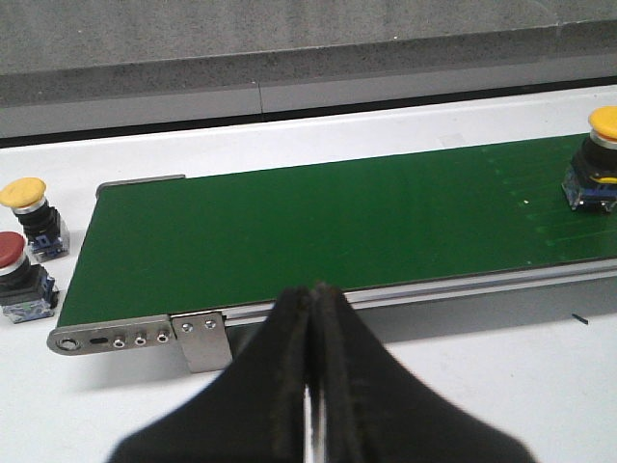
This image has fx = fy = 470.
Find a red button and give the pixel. column 20, row 275
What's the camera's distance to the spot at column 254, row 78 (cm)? 57.9 cm.
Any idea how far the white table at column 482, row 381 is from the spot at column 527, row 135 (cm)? 34.7 cm.
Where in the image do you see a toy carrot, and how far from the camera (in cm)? I don't see any toy carrot in this image.
